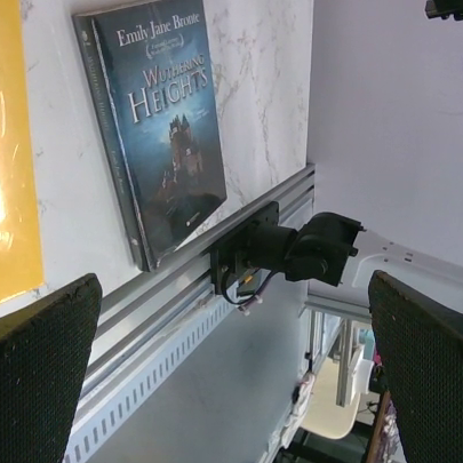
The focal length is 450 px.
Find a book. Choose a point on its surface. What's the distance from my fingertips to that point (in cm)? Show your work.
Where the fingertips would meet: at (231, 275), depth ≈ 14.9 cm
Book: at (144, 50), depth ≈ 34.9 cm
Ahead = object depth - fingertip depth = 34.9 - 14.9 = 20.0 cm
Right of the fingertips ≈ -7.0 cm
Down from the fingertips ≈ -15.0 cm
Straight-line distance = √(ahead² + right² + down²) = √(20.0² + (-7.0)² + (-15.0)²) = 26.0 cm
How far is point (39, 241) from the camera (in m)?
0.30
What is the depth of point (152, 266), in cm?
40.8
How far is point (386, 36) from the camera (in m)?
0.74
